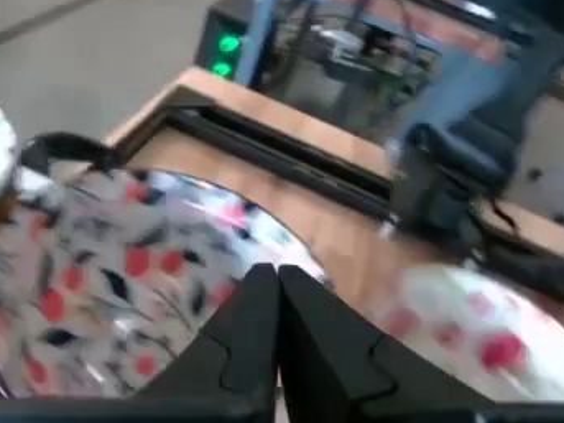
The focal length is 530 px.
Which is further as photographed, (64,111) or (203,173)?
(64,111)

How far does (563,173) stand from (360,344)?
3.430 m

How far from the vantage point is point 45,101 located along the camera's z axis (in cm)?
215.4

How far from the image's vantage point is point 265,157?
68.9 centimetres

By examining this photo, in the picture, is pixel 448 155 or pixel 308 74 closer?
pixel 448 155

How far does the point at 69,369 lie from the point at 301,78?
2874 mm

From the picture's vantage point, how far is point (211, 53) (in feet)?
7.191

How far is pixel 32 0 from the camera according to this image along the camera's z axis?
2.776 m

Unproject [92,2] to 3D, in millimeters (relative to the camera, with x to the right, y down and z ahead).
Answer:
(-1106, -1219, 2988)

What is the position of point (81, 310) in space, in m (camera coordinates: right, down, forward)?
(-0.083, 0.041, 0.215)

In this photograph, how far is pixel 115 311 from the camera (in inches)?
8.96

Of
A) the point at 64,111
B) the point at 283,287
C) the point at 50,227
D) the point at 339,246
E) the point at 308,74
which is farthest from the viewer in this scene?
the point at 308,74

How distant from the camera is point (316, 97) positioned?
288.2 centimetres

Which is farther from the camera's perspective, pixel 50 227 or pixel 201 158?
pixel 201 158

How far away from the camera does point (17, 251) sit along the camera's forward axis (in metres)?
0.179

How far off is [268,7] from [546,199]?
6.377ft

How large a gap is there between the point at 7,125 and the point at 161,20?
313.2 cm

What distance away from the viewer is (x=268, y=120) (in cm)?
77.3

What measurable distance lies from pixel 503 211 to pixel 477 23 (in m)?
1.002

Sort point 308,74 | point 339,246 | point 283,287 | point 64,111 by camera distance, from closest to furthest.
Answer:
1. point 283,287
2. point 339,246
3. point 64,111
4. point 308,74

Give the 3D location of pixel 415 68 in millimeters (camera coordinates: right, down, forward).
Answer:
(730, -795, 3010)

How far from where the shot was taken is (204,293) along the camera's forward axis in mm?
236

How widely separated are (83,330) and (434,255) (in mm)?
533
